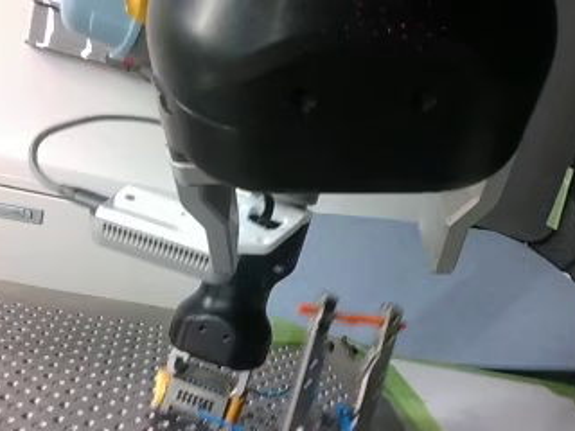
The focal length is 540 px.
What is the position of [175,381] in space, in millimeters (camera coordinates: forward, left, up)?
(396, 82, -121)

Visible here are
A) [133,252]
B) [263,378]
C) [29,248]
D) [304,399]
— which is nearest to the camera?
[304,399]

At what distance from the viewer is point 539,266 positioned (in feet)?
3.504

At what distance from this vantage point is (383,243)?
3.478 ft

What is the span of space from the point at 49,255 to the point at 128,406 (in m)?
0.733

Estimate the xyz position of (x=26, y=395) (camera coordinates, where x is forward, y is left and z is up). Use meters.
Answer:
(0.388, 0.186, -0.129)

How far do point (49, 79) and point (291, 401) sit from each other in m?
1.248

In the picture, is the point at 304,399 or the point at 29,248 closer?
the point at 304,399

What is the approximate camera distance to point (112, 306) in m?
0.604

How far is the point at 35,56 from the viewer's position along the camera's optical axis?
123.8 centimetres

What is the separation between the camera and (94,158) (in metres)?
1.258

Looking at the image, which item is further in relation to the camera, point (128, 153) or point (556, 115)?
point (128, 153)

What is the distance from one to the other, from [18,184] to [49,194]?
5.6 cm

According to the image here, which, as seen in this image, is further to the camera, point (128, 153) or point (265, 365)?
point (128, 153)

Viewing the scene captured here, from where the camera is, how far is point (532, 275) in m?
1.020

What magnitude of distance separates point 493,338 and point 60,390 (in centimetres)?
62.0

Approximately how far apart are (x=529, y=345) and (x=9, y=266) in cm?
92.1

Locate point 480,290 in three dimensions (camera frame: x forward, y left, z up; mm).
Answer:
(936, -333, -129)

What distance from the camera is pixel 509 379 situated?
713 millimetres

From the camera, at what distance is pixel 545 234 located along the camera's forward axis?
114.0cm

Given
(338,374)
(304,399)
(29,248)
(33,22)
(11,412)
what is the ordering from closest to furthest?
(304,399)
(11,412)
(338,374)
(29,248)
(33,22)

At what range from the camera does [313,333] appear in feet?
0.609

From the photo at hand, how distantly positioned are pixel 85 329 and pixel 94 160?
808mm
